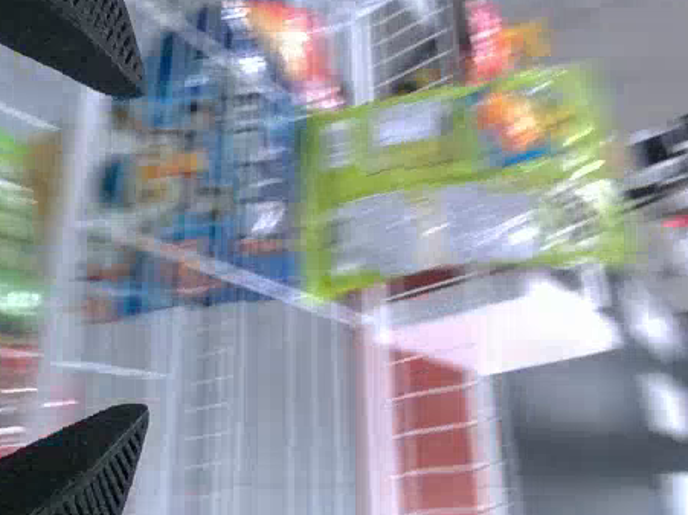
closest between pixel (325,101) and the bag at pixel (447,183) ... The bag at pixel (447,183).
